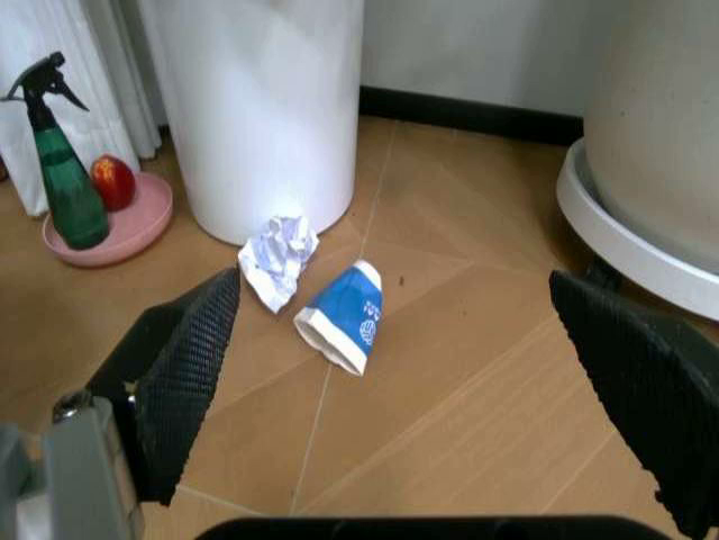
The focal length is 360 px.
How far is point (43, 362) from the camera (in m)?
0.506
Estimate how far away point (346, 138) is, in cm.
65.9
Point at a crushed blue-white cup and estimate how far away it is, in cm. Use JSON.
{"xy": [340, 317], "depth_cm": 51.4}
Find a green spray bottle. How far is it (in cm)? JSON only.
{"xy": [62, 180], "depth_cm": 58.5}
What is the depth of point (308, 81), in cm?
53.8
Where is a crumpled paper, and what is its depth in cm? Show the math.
Pixel: (278, 257)
Edge pixels: (251, 287), (312, 228)
Size in pixels = sqrt((312 - 251)**2 + (287 - 228)**2) = 85 px
Real size ~ 13.4 cm
Depth = focal length * real size / size in pixels = 360 * 13.4 / 85 = 56.8 cm
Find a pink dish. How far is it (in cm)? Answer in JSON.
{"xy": [124, 231], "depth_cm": 65.7}
